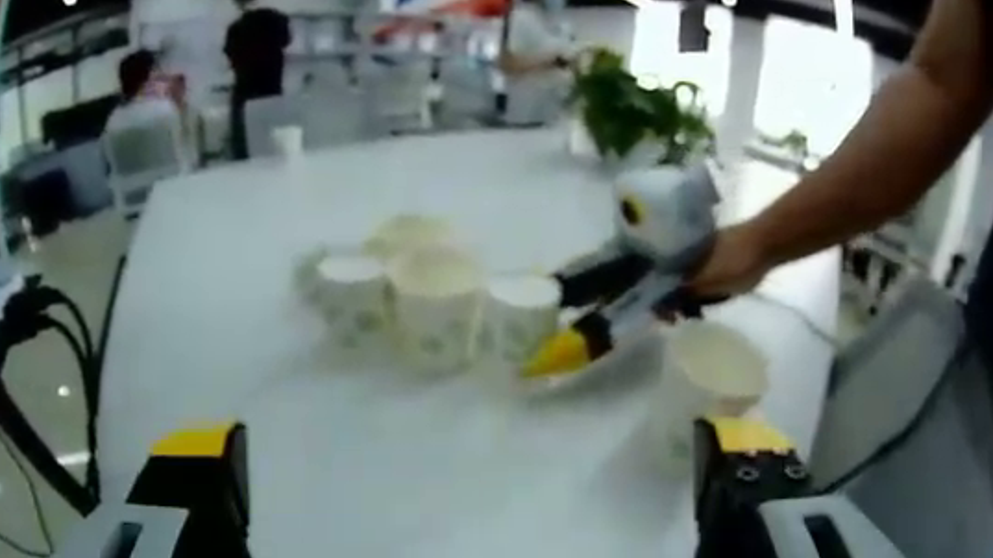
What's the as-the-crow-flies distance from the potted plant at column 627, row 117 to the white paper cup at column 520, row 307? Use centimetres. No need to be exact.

74 centimetres

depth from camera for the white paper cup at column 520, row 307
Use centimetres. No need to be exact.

26 centimetres

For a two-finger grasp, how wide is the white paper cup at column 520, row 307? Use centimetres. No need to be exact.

5 centimetres

